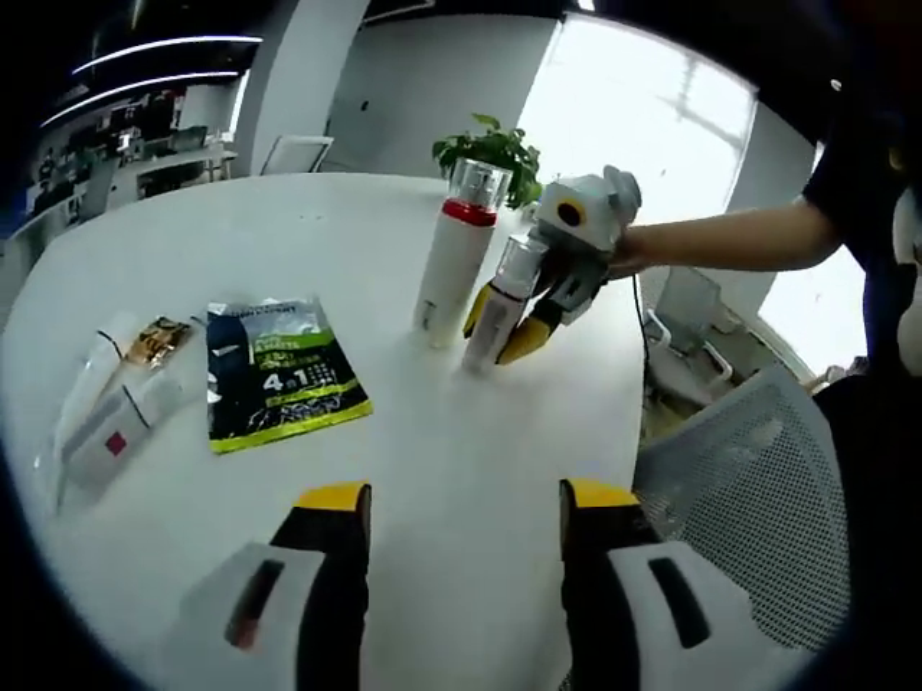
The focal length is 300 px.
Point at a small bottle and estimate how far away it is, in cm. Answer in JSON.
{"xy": [510, 288], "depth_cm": 21.6}
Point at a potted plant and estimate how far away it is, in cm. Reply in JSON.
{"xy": [500, 147], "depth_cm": 80.8}
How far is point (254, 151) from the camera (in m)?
1.680
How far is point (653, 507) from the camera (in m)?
0.204
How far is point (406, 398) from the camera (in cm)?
22.2
